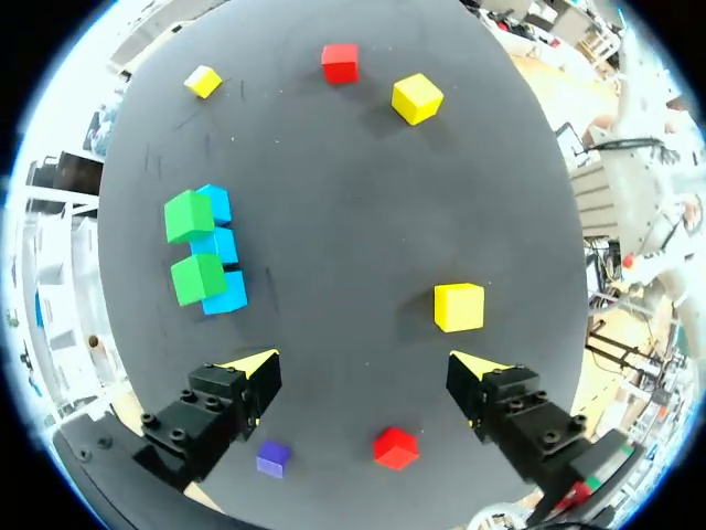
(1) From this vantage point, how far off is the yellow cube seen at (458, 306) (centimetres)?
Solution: ~15.1 cm
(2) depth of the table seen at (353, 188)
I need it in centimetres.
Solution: ~17.8 cm
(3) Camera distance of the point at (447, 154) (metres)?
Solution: ~0.174 m
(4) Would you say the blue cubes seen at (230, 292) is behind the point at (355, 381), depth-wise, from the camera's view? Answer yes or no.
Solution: no
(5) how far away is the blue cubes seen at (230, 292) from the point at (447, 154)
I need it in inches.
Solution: ~8.4 in
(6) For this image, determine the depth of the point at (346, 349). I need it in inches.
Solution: ~7.3 in
